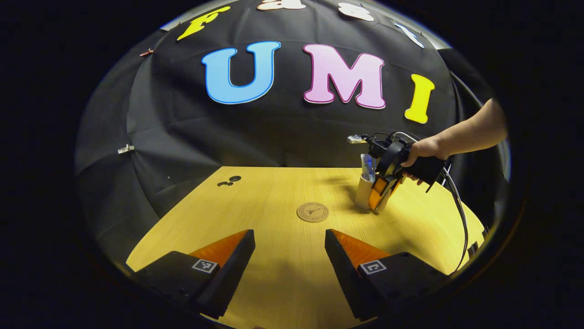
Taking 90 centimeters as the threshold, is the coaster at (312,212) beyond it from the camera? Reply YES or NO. NO
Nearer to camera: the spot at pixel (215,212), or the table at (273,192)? the spot at pixel (215,212)
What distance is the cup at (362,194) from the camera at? 36.4 centimeters
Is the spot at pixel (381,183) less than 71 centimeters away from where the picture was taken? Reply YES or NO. YES
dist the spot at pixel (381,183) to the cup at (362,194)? 8.9 centimeters
